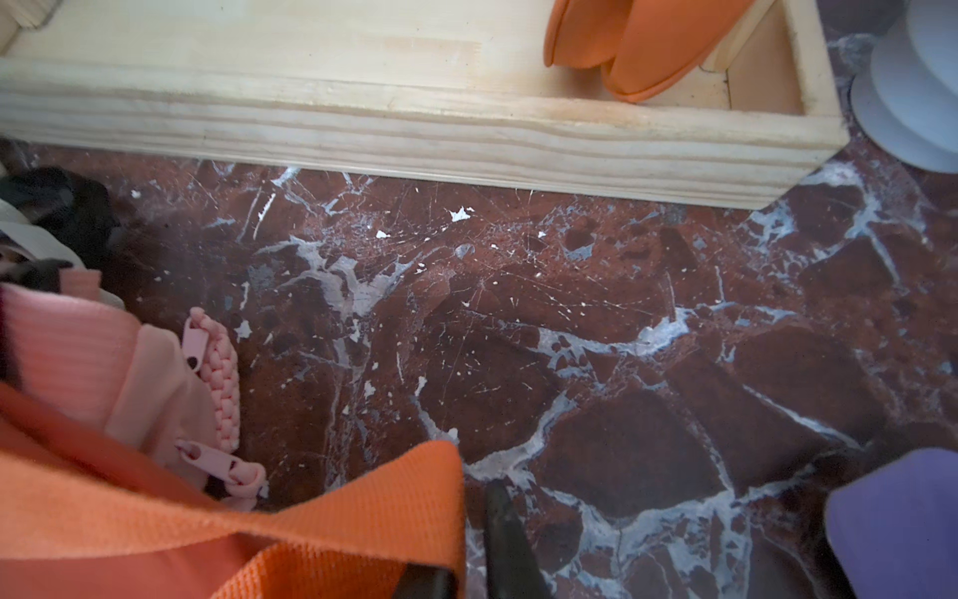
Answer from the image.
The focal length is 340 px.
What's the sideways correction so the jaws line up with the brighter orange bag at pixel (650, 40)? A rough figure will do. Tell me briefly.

Approximately 6cm right.

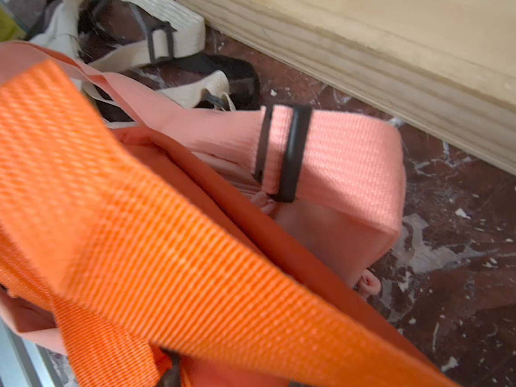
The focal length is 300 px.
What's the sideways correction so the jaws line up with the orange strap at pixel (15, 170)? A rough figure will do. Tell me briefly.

Approximately 5cm left.

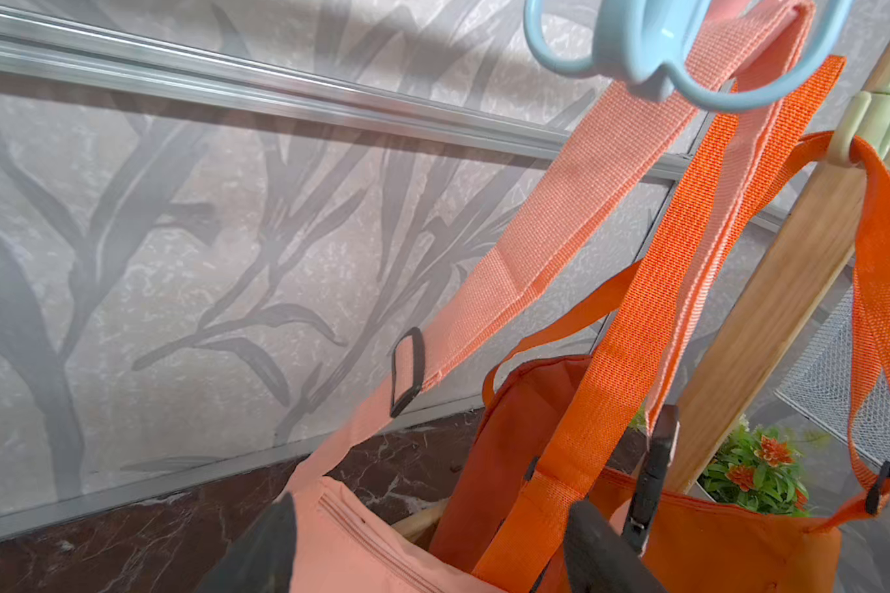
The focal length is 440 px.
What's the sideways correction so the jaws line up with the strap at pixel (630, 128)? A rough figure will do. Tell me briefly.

Approximately 8cm right.

